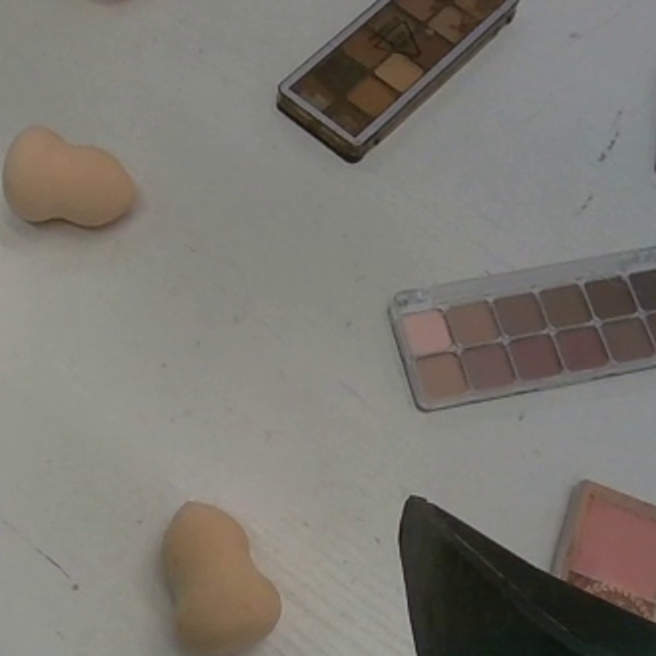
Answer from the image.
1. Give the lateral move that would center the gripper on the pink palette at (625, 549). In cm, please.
16.2 cm to the right.
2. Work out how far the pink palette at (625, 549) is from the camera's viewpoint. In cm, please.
30.2 cm.
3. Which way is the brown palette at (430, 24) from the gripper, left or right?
Right.
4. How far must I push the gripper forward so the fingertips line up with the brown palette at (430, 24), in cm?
31.9 cm.
